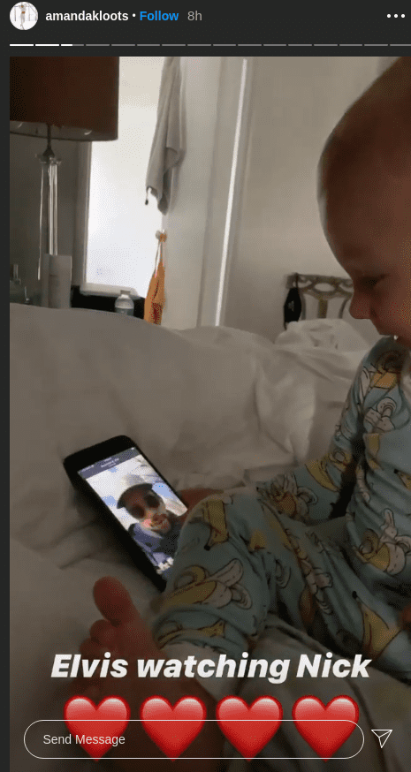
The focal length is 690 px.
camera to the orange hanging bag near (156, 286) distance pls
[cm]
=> 199.9 centimeters, roughly.
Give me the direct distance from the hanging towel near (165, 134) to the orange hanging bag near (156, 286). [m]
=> That's roughly 0.417 meters.
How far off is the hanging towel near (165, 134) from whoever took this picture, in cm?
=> Approximately 185.3 centimeters.
